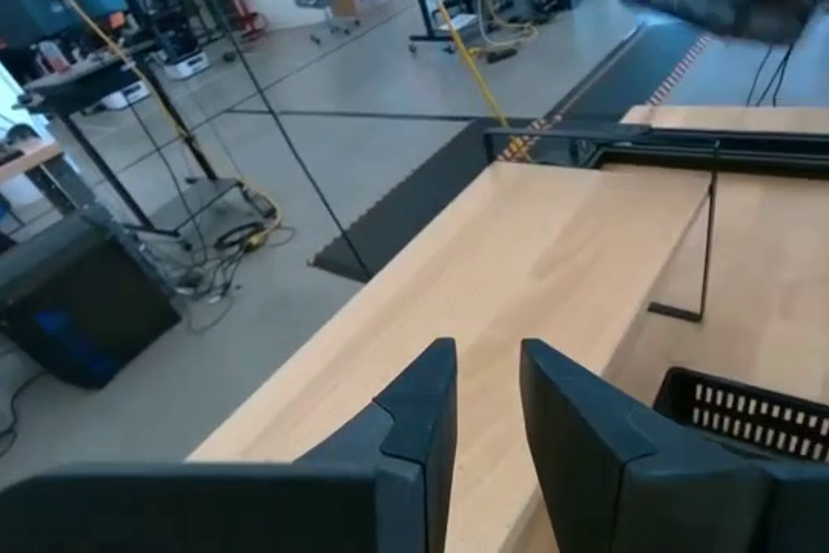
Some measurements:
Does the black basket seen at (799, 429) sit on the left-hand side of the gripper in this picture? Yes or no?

no

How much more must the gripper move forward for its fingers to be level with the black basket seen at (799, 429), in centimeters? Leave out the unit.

18.4

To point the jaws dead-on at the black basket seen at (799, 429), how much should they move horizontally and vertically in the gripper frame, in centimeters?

right by 23.2 / down by 15.4

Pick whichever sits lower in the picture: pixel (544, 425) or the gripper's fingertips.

pixel (544, 425)

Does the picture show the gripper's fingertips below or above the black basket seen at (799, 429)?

above

